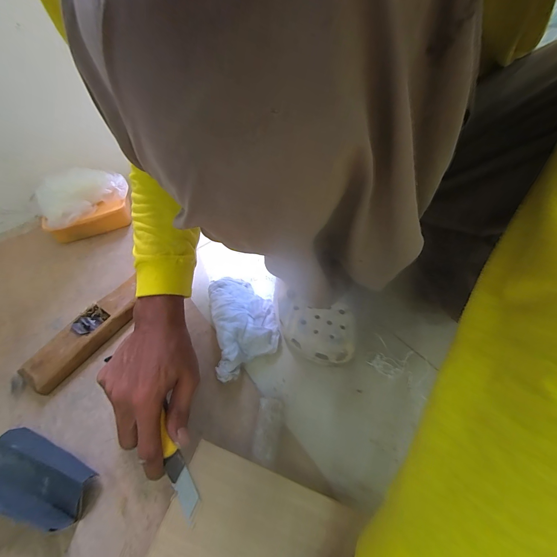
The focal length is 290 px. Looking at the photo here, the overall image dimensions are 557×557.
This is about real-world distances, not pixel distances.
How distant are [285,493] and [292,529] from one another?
28mm

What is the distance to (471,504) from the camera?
0.154 metres

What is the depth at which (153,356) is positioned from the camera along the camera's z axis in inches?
12.22

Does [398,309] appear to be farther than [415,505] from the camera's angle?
Yes

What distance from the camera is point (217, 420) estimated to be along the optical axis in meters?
0.374

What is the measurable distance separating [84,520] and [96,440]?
0.079 m

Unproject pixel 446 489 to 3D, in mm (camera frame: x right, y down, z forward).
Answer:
(96, 120, 164)

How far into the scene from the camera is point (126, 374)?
302 millimetres

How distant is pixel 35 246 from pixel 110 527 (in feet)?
1.716

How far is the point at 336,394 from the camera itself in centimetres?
39.8

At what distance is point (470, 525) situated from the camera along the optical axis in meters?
0.152

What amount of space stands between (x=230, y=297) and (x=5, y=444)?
322mm

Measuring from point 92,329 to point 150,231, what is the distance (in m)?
0.195

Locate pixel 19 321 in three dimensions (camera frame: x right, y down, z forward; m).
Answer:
(-0.424, 0.070, 0.472)

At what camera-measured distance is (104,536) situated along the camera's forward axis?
1.000 feet

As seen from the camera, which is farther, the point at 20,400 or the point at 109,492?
the point at 20,400

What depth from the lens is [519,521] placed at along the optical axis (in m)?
0.140

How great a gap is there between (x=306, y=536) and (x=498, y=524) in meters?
0.189

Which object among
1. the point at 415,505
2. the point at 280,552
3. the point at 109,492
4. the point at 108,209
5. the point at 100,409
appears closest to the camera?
the point at 415,505

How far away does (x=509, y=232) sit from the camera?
0.169 m

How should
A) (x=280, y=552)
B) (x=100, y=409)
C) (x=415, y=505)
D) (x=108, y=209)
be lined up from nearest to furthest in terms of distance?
(x=415, y=505)
(x=280, y=552)
(x=100, y=409)
(x=108, y=209)

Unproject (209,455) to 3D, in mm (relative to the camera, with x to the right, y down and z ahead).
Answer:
(-73, 188, 306)
